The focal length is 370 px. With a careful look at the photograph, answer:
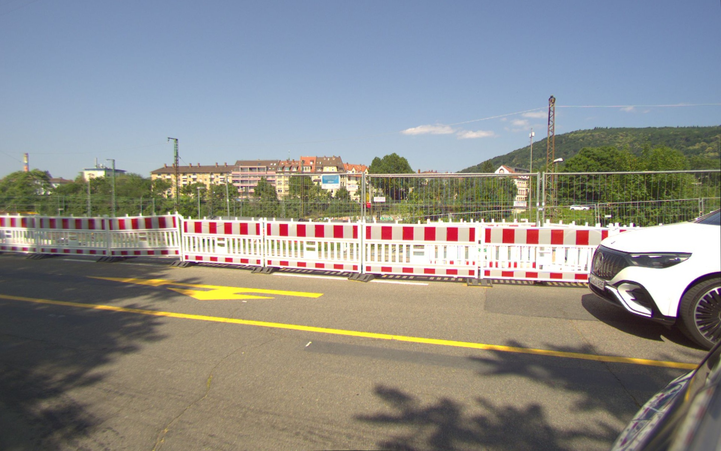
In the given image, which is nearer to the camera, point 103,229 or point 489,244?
point 489,244

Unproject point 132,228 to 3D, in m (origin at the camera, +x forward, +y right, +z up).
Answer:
(8.82, -5.28, -0.17)

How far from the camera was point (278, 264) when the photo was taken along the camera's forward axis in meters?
7.70

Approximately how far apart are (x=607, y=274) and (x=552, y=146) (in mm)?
30142

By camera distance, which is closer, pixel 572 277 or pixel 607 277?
pixel 607 277

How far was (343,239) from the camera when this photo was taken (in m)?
7.60

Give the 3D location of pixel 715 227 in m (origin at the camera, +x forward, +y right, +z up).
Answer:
(4.05, 3.91, -0.07)

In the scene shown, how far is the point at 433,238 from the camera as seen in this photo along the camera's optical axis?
6806 millimetres

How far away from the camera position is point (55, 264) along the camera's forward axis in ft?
28.9

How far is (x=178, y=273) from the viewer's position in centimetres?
773

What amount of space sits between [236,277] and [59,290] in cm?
286

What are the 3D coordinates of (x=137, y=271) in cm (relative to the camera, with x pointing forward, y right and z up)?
(794, -465, -103)

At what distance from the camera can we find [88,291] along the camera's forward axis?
6.24 metres

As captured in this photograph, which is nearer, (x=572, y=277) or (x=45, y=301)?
(x=45, y=301)

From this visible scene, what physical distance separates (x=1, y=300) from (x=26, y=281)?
135 centimetres

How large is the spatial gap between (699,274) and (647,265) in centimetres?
42

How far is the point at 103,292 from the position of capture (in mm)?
6211

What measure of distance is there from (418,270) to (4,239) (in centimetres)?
1486

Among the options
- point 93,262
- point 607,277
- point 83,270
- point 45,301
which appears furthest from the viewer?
point 93,262

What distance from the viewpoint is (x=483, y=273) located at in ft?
23.1

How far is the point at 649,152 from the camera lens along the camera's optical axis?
20.2m

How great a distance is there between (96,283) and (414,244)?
5.96 m

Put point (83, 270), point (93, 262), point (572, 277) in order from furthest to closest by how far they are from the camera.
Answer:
1. point (93, 262)
2. point (83, 270)
3. point (572, 277)
